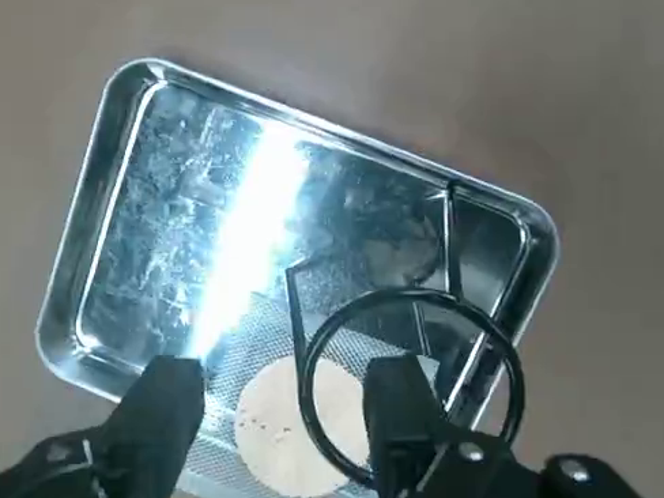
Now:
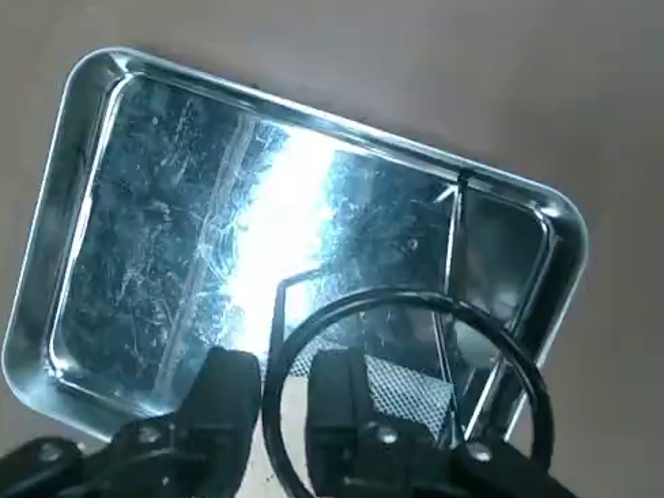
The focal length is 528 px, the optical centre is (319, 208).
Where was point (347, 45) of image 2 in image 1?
[359, 65]
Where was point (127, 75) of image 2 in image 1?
[159, 82]
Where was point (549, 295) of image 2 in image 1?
[523, 287]
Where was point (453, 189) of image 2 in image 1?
[443, 194]
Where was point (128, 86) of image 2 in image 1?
[158, 91]
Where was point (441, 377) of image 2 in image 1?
[423, 351]
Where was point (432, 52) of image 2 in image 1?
[433, 75]
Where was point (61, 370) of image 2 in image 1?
[88, 346]
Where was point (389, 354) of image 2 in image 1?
[386, 334]
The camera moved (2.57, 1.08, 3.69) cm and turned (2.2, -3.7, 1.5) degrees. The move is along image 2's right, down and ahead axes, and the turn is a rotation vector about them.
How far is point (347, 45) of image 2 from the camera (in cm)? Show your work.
In image 1: (359, 65)
Lens distortion: small
Corrected for the turn = (359, 65) rotated by (-2.2, 3.7, -1.5) degrees = (389, 84)
Disparity in x = 389 - 347 = 42 px
Pixels from centre = 389 - 319 = 70 px
Depth = (focal length * move right - pixels from centre * move ahead) / disparity = (528 * 2.57 - 70 * 3.69) / 42 = (1356.96 - 258.3) / 42 = 1098.66 / 42 = 26.2 cm
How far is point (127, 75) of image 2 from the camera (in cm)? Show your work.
In image 1: (159, 82)
Lens distortion: small
Corrected for the turn = (159, 82) rotated by (-2.2, 3.7, -1.5) degrees = (194, 109)
Disparity in x = 194 - 127 = 67 px
Pixels from centre = 194 - 319 = -125 px
Depth = (focal length * move right - pixels from centre * move ahead) / disparity = (528 * 2.57 - (-125) * 3.69) / 67 = (1356.96 - (-461.25)) / 67 = 1818.21 / 67 = 27.1 cm
